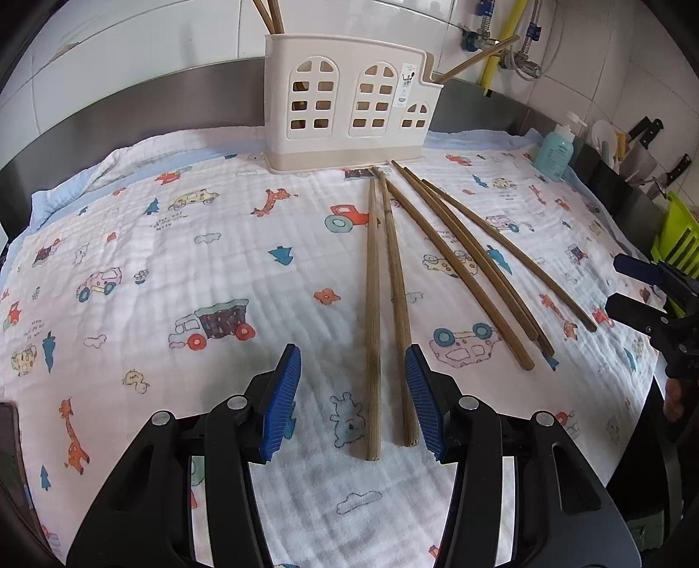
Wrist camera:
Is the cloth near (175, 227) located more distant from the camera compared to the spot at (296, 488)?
yes
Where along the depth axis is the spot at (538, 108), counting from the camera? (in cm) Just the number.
44.5
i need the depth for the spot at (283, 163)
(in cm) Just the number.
24.2
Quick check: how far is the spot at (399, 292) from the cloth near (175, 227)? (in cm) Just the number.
18.2
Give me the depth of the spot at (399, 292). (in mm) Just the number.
170
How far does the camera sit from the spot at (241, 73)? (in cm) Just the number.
23.6
